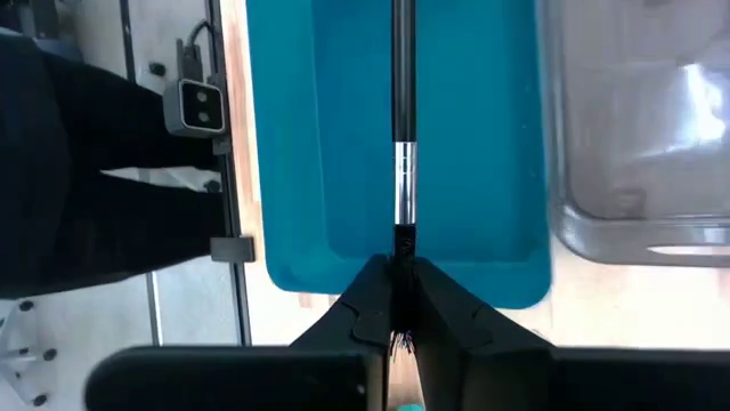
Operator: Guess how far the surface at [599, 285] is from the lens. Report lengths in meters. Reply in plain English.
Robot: Seen from the camera, the surface at [599, 285] lies at a depth of 0.229 m.
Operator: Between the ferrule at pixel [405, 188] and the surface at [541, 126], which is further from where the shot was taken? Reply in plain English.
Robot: Seen from the camera, of the surface at [541, 126] and the ferrule at pixel [405, 188] the further one is the surface at [541, 126].
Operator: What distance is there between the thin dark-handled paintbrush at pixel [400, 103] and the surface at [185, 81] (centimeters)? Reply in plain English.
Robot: Going straight from the thin dark-handled paintbrush at pixel [400, 103] to the surface at [185, 81] covers 29.4 cm.
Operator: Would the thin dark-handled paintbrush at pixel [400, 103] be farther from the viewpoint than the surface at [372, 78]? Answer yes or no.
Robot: no
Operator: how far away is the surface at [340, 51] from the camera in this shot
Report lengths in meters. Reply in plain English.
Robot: The estimated depth of the surface at [340, 51] from the camera is 0.302 m.
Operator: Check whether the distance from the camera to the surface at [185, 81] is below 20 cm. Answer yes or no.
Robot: no
